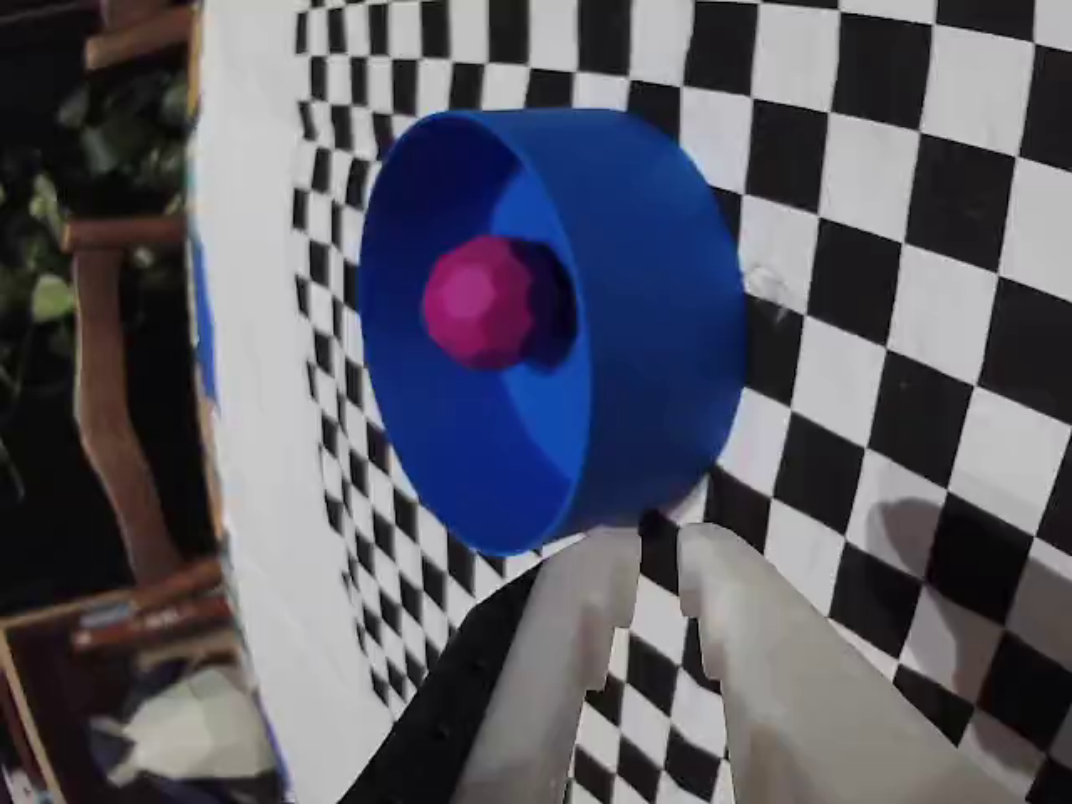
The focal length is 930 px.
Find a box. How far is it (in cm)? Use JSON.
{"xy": [664, 317], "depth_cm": 17.1}
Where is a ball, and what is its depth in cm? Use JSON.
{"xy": [484, 304], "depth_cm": 21.3}
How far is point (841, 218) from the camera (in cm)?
16.3
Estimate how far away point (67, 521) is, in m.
1.044
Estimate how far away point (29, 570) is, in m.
1.029
